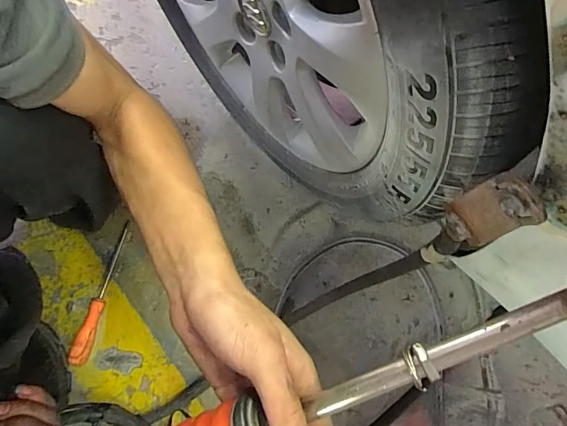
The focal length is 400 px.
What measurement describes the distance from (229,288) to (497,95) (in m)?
0.227

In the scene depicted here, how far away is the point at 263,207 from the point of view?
2.550ft

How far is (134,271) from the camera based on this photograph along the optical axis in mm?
740

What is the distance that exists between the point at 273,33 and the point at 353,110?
0.156m

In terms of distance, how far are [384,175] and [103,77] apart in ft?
0.947

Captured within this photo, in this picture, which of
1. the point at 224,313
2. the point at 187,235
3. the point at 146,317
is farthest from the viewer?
the point at 146,317

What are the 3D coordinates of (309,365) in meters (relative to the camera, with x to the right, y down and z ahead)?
(0.018, 0.103, 0.269)

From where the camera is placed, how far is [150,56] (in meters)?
0.838

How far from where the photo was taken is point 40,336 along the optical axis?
0.710 m

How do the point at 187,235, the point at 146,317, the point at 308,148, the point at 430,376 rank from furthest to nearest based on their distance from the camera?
1. the point at 146,317
2. the point at 308,148
3. the point at 187,235
4. the point at 430,376

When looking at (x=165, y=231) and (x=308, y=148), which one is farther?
(x=308, y=148)

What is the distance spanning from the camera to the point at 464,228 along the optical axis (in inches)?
12.05

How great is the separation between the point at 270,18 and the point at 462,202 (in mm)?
320

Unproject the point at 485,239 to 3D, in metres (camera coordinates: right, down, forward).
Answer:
(0.152, 0.020, 0.299)

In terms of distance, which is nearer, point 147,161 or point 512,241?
point 512,241

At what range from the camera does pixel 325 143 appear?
0.545 meters

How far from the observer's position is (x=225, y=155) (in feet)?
2.577

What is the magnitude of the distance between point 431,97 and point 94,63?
0.918 ft

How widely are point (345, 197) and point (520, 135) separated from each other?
283 millimetres

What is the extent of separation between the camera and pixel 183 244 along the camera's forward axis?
305 mm

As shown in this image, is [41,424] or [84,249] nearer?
[41,424]

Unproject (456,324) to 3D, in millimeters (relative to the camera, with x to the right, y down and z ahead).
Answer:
(316, 203, 723)

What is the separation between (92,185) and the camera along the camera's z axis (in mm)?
580
